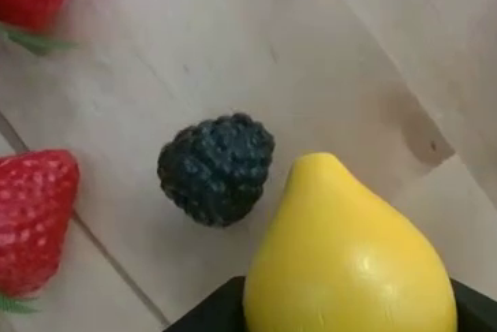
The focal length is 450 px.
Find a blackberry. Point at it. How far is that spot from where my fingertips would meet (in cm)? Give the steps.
Where the fingertips would meet: pixel (354, 298), depth: about 10.9 cm
Blackberry: pixel (215, 160), depth: about 9.5 cm
Forward = object depth - fingertip depth = 9.5 - 10.9 = -1.4 cm
Right of the fingertips: about -3.1 cm
Down from the fingertips: about -3.2 cm
Straight-line distance = sqrt(forward^2 + right^2 + down^2) = sqrt((-1.4)^2 + (-3.1)^2 + (-3.2)^2) = 4.7 cm
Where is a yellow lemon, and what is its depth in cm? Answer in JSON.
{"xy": [348, 293], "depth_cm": 8.0}
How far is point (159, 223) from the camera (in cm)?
11.4
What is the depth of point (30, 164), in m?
0.097
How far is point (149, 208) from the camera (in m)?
0.113
